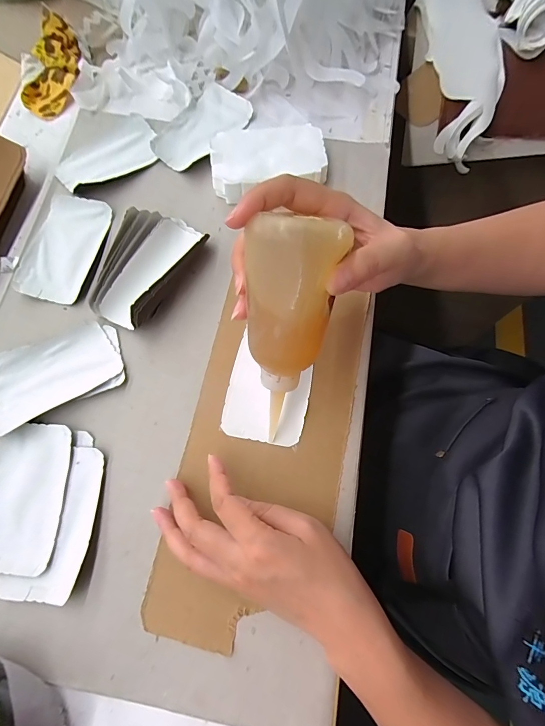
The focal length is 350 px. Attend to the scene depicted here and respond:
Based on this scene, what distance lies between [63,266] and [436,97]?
21.04 inches

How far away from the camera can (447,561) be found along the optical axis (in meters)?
0.295

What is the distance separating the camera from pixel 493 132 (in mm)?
506

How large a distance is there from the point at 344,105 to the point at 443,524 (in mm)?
464

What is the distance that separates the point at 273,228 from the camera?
0.204 m

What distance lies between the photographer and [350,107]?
429 millimetres

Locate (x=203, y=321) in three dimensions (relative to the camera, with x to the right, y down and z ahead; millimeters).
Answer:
(-68, -38, 341)

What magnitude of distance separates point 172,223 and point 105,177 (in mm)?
95

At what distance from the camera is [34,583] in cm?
25.0

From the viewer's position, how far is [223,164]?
14.70 inches

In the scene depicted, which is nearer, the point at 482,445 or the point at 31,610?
the point at 31,610

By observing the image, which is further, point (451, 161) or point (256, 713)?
point (451, 161)

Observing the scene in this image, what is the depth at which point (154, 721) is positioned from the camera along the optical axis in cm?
22.1

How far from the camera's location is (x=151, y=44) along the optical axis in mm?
446

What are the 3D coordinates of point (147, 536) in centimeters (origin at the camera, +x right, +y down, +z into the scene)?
(-10.3, 14.3, 26.8)

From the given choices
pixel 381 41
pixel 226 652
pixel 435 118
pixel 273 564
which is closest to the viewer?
pixel 273 564

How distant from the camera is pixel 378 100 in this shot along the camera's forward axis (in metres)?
0.436

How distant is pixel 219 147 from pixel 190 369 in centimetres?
23.8

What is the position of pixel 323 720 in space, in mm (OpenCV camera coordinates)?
(35, 250, 221)

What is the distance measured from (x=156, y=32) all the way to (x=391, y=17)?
0.285 metres

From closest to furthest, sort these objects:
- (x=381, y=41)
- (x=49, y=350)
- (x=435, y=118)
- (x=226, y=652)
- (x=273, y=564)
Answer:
(x=273, y=564) → (x=226, y=652) → (x=49, y=350) → (x=381, y=41) → (x=435, y=118)

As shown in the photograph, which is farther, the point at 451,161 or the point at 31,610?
the point at 451,161

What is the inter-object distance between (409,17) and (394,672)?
74.4 cm
